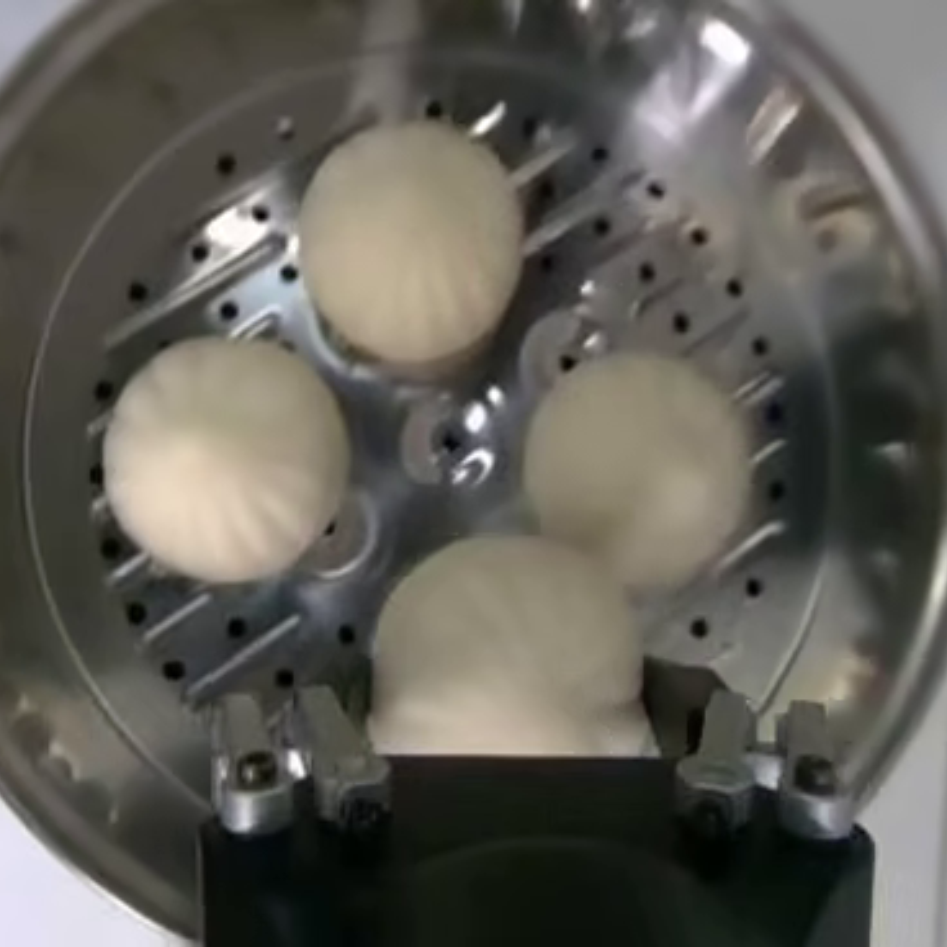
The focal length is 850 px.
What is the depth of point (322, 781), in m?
0.149
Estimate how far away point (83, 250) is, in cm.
28.0
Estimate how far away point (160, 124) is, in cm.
27.7
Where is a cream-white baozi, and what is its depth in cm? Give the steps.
Location: (227, 438)
Endpoints: (104, 459), (348, 459)
Size in pixels = 348 - 104 = 244 px
Actual size ≈ 7.2 cm
Depth = focal length * actual size / size in pixels = 850 * 7.2 / 244 = 25.1 cm
